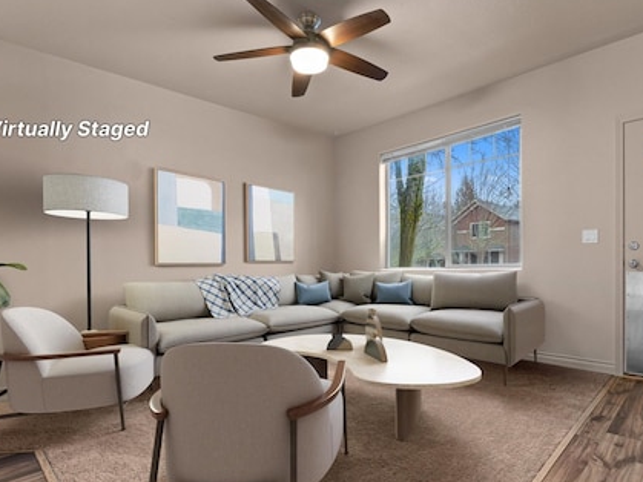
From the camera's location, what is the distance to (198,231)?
4241mm

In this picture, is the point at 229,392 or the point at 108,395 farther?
the point at 108,395

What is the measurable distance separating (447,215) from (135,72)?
345cm

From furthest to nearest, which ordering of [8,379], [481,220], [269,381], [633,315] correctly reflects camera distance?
[481,220]
[633,315]
[8,379]
[269,381]

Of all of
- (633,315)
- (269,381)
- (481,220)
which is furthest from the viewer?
(481,220)

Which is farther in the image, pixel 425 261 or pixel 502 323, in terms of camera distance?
pixel 425 261

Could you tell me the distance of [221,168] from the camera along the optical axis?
443cm

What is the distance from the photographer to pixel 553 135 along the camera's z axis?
3287 mm

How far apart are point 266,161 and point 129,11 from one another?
2120 millimetres

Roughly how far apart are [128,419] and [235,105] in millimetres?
3278

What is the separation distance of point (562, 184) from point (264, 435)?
3.33m

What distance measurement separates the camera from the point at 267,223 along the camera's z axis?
4762 mm

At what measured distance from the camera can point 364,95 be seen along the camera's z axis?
13.5 ft

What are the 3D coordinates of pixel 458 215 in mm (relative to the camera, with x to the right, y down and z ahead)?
(1618, -291, 4234)

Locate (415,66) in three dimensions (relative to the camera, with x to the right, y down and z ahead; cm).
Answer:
(88, -158, 341)

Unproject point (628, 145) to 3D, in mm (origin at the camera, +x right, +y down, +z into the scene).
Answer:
(2531, -790, 2814)

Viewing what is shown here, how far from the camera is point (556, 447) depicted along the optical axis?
1.77m

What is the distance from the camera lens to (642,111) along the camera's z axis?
2.74m

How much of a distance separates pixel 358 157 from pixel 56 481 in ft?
14.5

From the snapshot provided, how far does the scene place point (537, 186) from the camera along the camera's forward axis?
339cm

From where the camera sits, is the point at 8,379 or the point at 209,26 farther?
the point at 209,26

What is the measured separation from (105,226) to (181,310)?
1.04 metres

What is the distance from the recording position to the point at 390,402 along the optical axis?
2.54 meters
